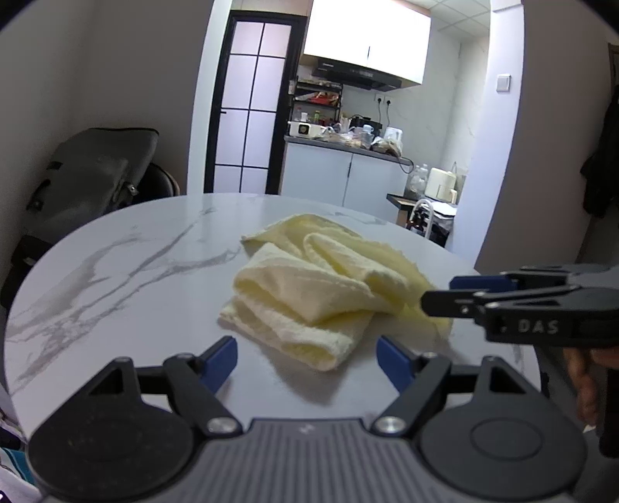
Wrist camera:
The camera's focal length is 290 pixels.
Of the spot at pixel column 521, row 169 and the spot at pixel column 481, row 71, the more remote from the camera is the spot at pixel column 481, row 71.
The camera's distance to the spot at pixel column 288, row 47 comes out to 1.94 metres.
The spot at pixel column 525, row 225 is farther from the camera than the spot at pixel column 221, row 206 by 0.56 metres.
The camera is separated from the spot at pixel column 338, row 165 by 2.03 metres.
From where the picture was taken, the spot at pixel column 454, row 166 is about 2.12 metres away.
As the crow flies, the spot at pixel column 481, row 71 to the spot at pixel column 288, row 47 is 1.77 metres.
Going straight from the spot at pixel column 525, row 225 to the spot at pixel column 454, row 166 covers 1.35 metres.
